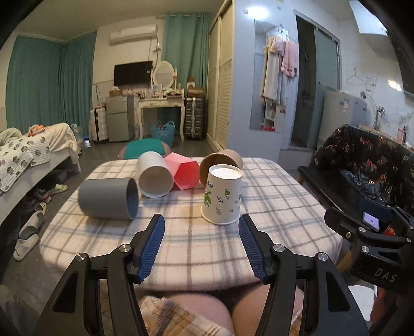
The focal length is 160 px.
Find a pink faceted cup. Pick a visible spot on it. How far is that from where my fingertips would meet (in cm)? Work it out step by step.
Where the fingertips would meet: pixel (201, 218), depth ≈ 13.1 cm
Pink faceted cup: pixel (183, 174), depth ≈ 32.5 cm
Ahead = object depth − fingertip depth = 32.5 − 13.1 = 19.4 cm
Right of the fingertips ≈ -3.6 cm
Down from the fingertips ≈ -4.1 cm
Distance = √(ahead² + right² + down²) = √(19.4² + (-3.6)² + (-4.1)²) = 20.2 cm
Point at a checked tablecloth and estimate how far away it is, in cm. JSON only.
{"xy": [271, 196], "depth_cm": 32.4}
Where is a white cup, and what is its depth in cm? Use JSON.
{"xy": [154, 178], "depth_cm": 30.0}
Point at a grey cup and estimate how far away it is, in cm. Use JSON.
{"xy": [109, 198], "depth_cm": 21.1}
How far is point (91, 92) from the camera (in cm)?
225.3
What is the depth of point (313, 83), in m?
1.766
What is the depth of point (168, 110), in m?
2.477
